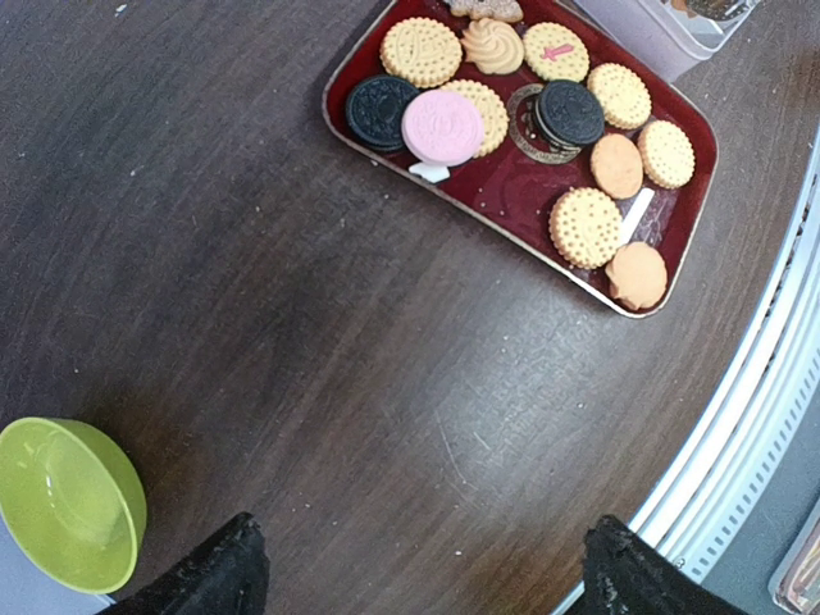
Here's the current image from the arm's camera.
Operator: Assuming the lime-green round bowl near (72, 496) stays put, should the red tray near (510, 191) be carried down or up in the picture to reach it?
Robot: down
Operator: For the gripper to line itself up with the lime-green round bowl near (72, 496), does it need to move left or right?
Robot: left
Operator: In the photo, is the red tray near (510, 191) further right or further left than the lime-green round bowl near (72, 496)?
Robot: right
